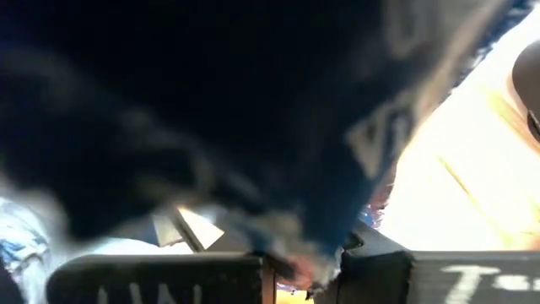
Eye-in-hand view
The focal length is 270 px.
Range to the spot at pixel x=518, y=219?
300 millimetres
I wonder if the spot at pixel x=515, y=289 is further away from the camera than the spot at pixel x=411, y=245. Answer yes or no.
no
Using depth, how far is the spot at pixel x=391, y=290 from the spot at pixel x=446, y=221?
341 millimetres
